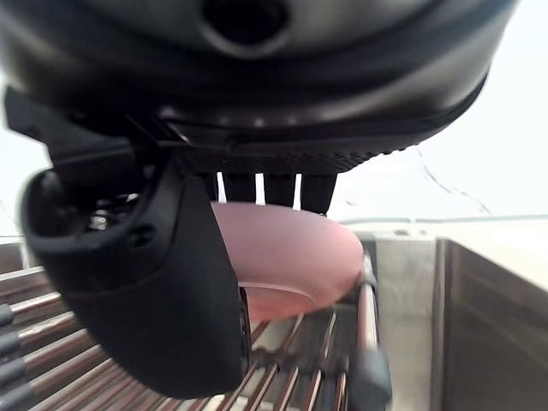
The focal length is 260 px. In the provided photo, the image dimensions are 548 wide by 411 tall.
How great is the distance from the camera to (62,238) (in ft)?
0.157

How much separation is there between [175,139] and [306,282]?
7.6 cm

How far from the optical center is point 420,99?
0.050 m

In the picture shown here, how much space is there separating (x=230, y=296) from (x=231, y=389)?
3.1 centimetres

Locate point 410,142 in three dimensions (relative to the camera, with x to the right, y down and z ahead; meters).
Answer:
(0.033, -0.017, 0.061)

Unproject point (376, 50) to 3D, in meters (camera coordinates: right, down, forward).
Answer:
(0.017, -0.027, 0.043)

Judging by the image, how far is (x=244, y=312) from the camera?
0.313 feet

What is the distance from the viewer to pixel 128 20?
4.0 centimetres

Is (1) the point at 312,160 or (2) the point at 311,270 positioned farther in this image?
(2) the point at 311,270

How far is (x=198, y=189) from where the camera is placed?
65 mm

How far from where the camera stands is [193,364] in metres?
0.069

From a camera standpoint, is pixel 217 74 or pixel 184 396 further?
pixel 184 396

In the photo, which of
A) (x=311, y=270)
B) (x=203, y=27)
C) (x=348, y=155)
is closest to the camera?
(x=203, y=27)

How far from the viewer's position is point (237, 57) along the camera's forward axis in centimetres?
4.3

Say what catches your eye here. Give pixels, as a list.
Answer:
- well-lit pale pink plate [291,247]

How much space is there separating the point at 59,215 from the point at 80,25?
3.4 cm

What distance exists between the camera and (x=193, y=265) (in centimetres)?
6.2

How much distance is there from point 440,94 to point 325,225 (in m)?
0.068
